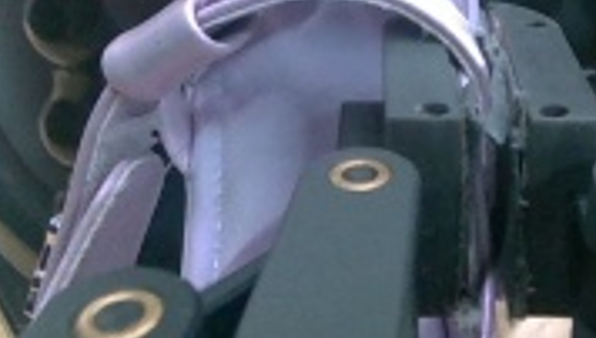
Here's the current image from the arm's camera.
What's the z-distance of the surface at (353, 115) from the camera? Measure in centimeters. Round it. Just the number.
10
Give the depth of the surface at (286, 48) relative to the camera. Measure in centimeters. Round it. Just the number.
12
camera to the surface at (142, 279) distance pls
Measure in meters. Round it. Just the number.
0.07
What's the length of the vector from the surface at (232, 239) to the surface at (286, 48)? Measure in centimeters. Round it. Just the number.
3
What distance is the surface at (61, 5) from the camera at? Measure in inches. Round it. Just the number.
5
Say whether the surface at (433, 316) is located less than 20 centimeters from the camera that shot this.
Yep
